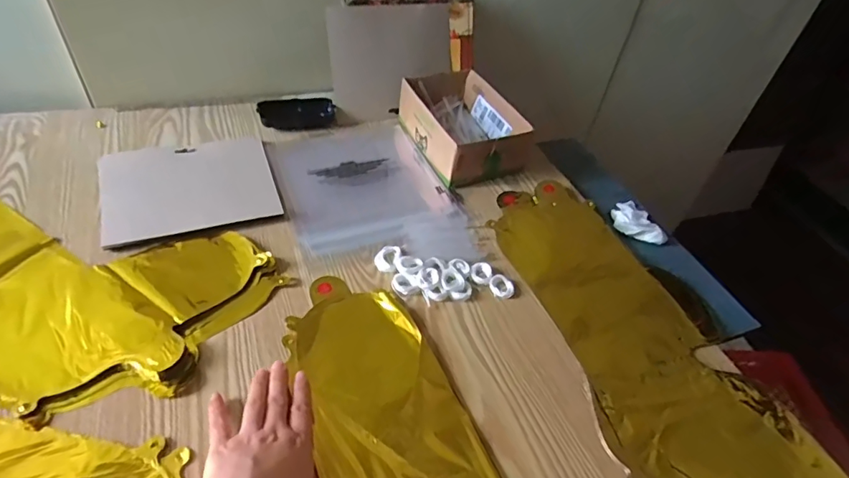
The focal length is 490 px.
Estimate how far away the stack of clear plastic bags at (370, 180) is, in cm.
67.2
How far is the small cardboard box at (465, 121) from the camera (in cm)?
73.7
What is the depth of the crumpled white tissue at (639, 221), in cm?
66.4
